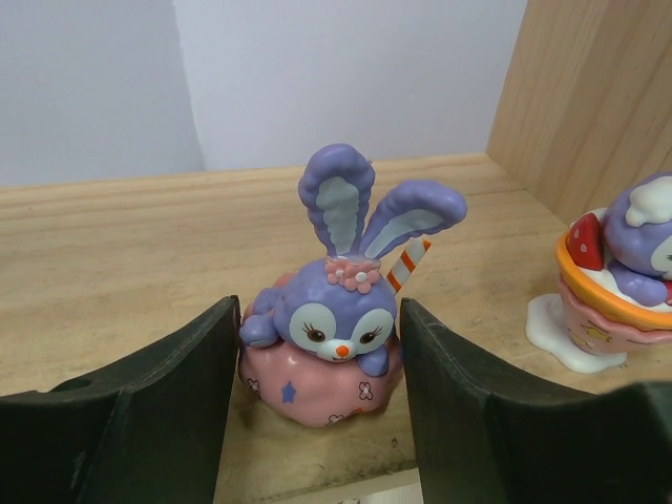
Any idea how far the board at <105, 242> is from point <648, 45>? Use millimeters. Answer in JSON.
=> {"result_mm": 264}
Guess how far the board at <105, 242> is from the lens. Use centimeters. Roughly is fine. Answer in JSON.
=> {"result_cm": 20}
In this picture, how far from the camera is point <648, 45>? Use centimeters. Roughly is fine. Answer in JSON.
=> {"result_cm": 17}
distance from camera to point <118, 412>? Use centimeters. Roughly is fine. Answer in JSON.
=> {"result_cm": 6}
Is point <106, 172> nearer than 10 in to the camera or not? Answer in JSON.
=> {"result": false}
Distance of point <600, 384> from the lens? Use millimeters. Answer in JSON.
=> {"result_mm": 152}
